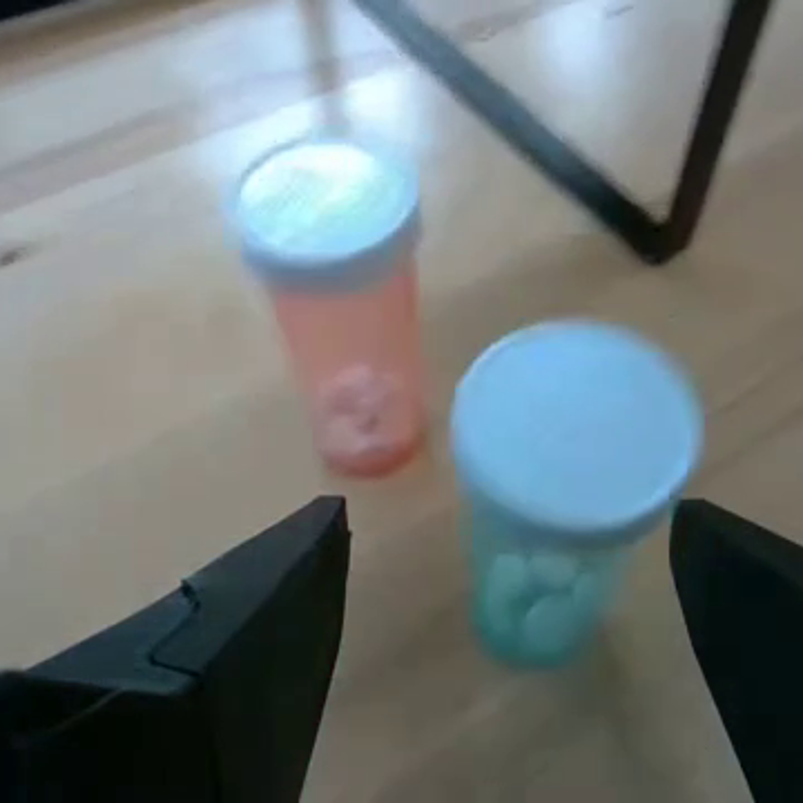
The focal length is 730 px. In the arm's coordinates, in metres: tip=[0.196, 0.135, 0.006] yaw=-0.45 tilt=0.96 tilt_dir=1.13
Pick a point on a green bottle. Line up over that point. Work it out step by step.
Green bottle: pixel (563, 496)
Going straight down, the gripper lands at: (526, 533)
Error right in the picture ≈ 0.003 m
Error up in the picture ≈ -0.008 m, ignoring height (the point only appears above the landing spot because of the viewpoint)
Picture right, in the arm's axes = (cos(yaw), sin(yaw)) = (cos(-0.45), sin(-0.45)) = (0.900, -0.435)
Picture up, in the arm's axes = (-sin(yaw), cos(yaw)) = (0.435, 0.900)
Move = error right · picture right + error up · picture up = 0.003 · (0.900, -0.435) + (-0.008) · (0.435, 0.900) = (-0.001, -0.009) m
Target = tip + move = (0.196, 0.135) + (-0.001, -0.009) = (0.195, 0.126) m
Length of the move = √((-0.001)² + (-0.009)²) = 0.009 m
Lined up to begin with (within 0.02 m)? 0.009 < 0.02, so yes
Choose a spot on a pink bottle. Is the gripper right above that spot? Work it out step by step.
Pink bottle: pixel (340, 308)
Going straight down, the gripper lands at: (526, 533)
Error right in the picture ≈ -0.027 m
Error up in the picture ≈ 0.020 m
Picture right, in the arm's axes = (cos(yaw), sin(yaw)) = (cos(-0.45), sin(-0.45)) = (0.900, -0.435)
Picture up, in the arm's axes = (-sin(yaw), cos(yaw)) = (0.435, 0.900)
Move = error right · picture right + error up · picture up = -0.027 · (0.900, -0.435) + 0.020 · (0.435, 0.900) = (-0.016, 0.030) m
Target = tip + move = (0.196, 0.135) + (-0.016, 0.030) = (0.180, 0.165) m
Length of the move = √((-0.016)² + 0.030²) = 0.034 m
Lined up (within 0.02 m)? 0.034 ≥ 0.02, so no
